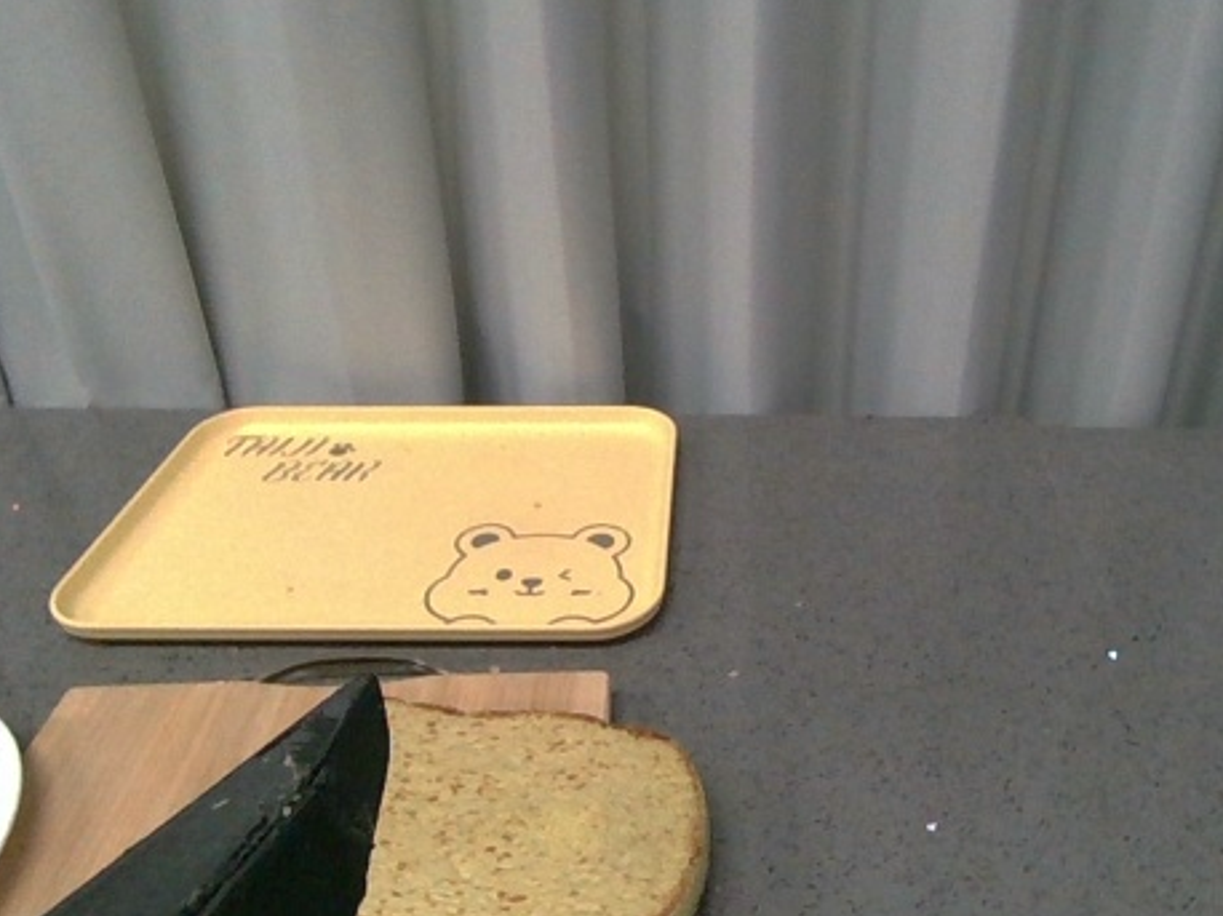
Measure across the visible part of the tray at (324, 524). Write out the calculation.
True size ≈ 31.1 cm
Opposite edges: (113, 523), (668, 523)
Size in the image = 668 - 113 = 555 px
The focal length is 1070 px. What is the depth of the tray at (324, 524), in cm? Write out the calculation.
Depth = focal length × true size / size in the image = 1070 × 31.1 / 555 = 60.0 cm
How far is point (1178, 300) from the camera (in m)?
0.696
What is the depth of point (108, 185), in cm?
63.4
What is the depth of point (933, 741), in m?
0.458
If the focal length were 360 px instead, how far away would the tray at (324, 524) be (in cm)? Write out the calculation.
Depth = focal length × true size / size in the image = 360 × 31.1 / 555 = 20.2 cm
